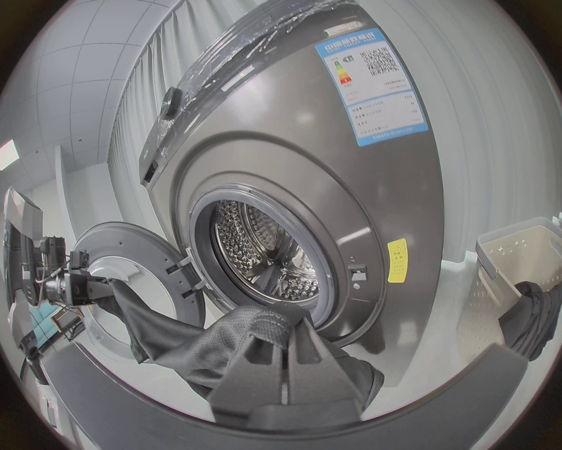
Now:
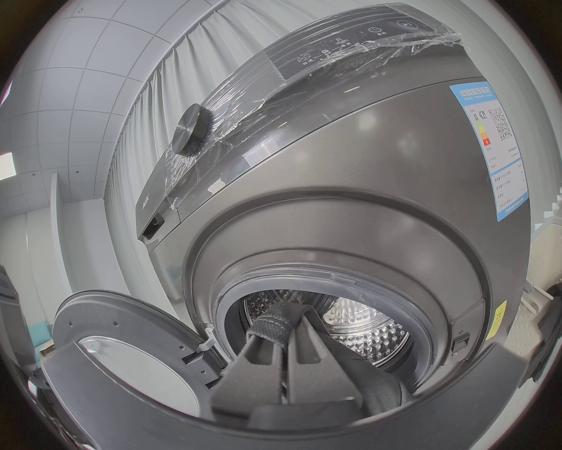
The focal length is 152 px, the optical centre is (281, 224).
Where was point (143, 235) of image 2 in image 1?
[144, 179]
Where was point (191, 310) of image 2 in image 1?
[176, 234]
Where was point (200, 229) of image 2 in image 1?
[177, 166]
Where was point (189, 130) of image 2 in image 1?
[168, 104]
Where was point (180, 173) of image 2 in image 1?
[165, 131]
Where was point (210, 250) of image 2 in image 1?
[184, 181]
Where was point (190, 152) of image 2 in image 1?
[170, 117]
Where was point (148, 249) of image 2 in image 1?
[148, 190]
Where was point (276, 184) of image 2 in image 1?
[209, 133]
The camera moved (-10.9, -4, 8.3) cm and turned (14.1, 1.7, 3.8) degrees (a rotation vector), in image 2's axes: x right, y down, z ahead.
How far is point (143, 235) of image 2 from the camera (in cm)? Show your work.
Same point in image 1: (144, 179)
Lens distortion: too large to triangulate
Depth by eye ≈ 25.5 cm
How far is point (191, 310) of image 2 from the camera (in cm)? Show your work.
Same point in image 1: (176, 234)
Lens distortion: too large to triangulate
Depth by eye ≈ 25.0 cm
